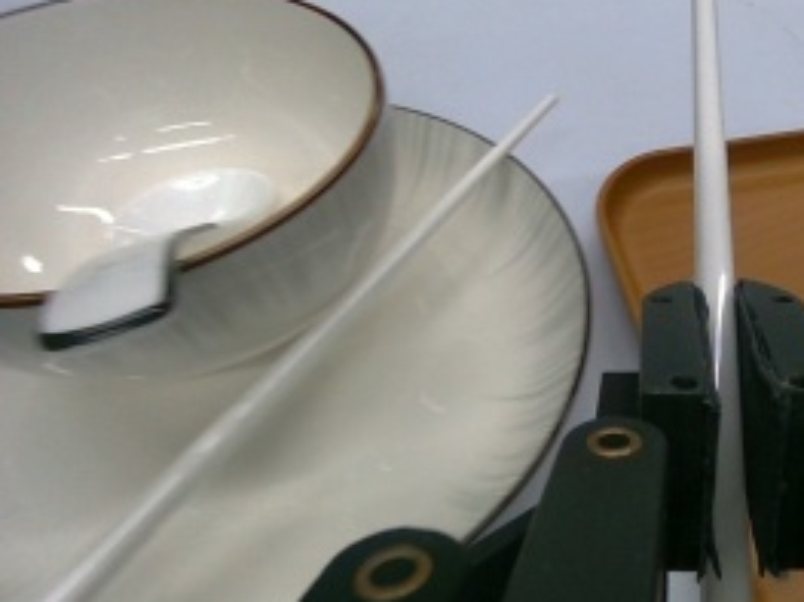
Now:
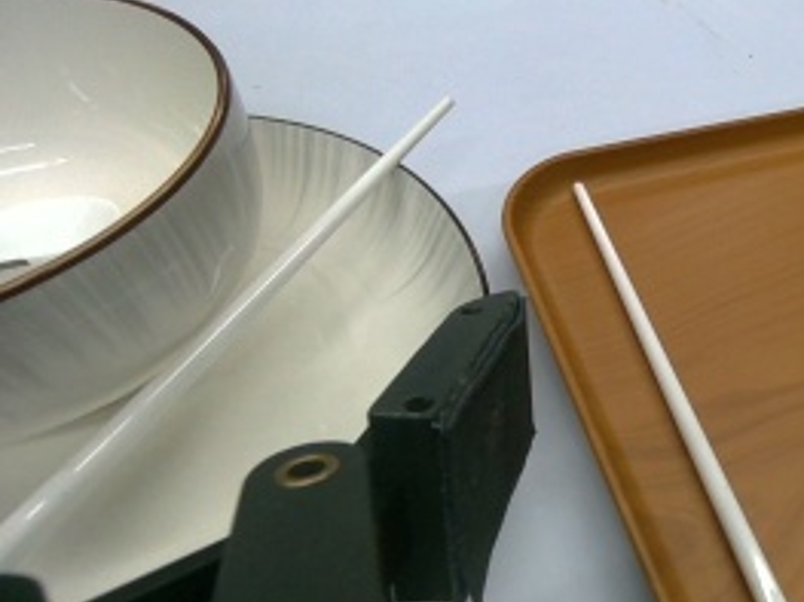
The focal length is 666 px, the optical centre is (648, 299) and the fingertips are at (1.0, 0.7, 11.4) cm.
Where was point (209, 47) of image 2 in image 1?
[364, 46]
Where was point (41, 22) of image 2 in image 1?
[224, 19]
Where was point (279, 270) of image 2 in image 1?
[410, 243]
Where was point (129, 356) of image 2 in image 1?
[294, 308]
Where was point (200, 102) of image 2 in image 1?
[351, 94]
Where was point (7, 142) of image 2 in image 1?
[187, 118]
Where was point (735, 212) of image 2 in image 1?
out of view
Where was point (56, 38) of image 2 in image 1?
[235, 33]
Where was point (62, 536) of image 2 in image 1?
[236, 458]
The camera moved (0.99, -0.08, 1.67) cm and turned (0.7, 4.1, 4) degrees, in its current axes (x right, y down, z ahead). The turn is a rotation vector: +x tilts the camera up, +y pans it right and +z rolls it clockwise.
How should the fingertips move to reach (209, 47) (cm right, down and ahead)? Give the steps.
Same point in image 1: (364, 46)
Lens distortion: small
Corrected for the turn = (364, 46) rotated by (-0.7, -4.1, -4) degrees = (290, 69)
Disparity in x = 290 − 209 = 81 px
Pixels from centre = 290 − 648 = -358 px
Depth = (focal length × move right − pixels from centre × move ahead) / disparity = (666 × 0.99 − (-358) × 1.67) / 81 = (659.34 − (-597.86)) / 81 = 1257.2 / 81 = 15.5 cm
Right of the camera ≈ -10.3 cm
Down from the camera ≈ -6.0 cm
Offset = (right, down, depth) − fingertips = (-10.3, -6.0, 15.5) − (1.0, 0.7, 11.4) = (-11.3, -6.7, 4.1) cm
Would closing now pinch that exact spot? no
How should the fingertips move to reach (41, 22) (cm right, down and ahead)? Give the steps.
Same point in image 1: (224, 19)
Lens distortion: small
Corrected for the turn = (224, 19) rotated by (-0.7, -4.1, -4) degrees = (137, 48)
Disparity in x = 137 − 41 = 96 px
Pixels from centre = 137 − 648 = -511 px
Depth = (focal length × move right − pixels from centre × move ahead) / disparity = (666 × 0.99 − (-511) × 1.67) / 96 = (659.34 − (-853.37)) / 96 = 1512.71 / 96 = 15.8 cm
Right of the camera = (x − centre x) × depth / focal length = (41 − 648) × 15.8 / 666 = -14.4 cm
Down from the camera = (y − centre y) × depth / focal length = (22 − 299) × 15.8 / 666 = -6.6 cm
Offset = (right, down, depth) − fingertips = (-14.4, -6.6, 15.8) − (1.0, 0.7, 11.4) = (-15.4, -7.3, 4.4) cm
Would closing now pinch that exact spot? no
